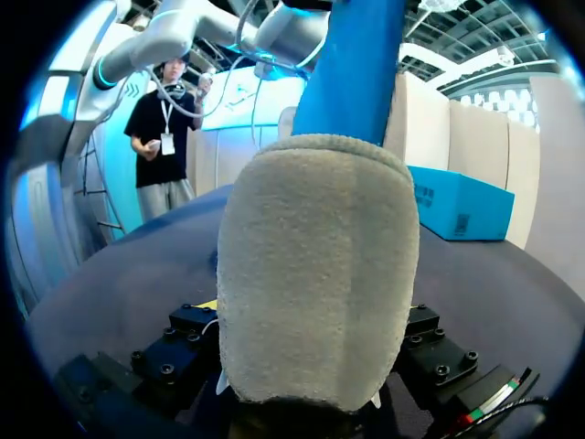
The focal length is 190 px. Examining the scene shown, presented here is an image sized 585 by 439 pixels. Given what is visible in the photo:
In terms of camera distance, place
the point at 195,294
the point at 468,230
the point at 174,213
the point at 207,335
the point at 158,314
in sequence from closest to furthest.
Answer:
the point at 207,335, the point at 158,314, the point at 195,294, the point at 468,230, the point at 174,213

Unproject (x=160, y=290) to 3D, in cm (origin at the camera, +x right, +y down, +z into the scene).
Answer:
(-15.0, 6.7, 14.9)

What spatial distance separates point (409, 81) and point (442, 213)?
166.8 centimetres

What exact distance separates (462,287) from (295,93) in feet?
5.58

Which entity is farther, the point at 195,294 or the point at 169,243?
the point at 169,243

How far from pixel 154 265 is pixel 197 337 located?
19.1 cm

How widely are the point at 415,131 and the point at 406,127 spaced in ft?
0.40

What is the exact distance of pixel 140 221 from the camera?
846mm

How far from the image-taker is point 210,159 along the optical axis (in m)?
1.73

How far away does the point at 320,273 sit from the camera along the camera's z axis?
0.05 m

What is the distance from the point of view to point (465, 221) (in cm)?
30.8

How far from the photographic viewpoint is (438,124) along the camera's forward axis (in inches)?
56.19

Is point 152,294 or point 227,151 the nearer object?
point 152,294

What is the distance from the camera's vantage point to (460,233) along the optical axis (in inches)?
12.46

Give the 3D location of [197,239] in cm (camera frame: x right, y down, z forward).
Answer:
(-17.0, 2.2, 27.2)

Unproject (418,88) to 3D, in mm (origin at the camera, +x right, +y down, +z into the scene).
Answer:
(1060, -1285, 1232)

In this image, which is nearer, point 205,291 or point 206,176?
point 205,291

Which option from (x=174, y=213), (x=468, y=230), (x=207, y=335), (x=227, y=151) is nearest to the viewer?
(x=207, y=335)

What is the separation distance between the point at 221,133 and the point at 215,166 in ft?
1.16

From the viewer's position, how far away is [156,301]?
0.13 m

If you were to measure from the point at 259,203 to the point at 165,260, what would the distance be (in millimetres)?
232

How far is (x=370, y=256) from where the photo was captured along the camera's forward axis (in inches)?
2.08

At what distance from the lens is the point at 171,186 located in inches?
37.06
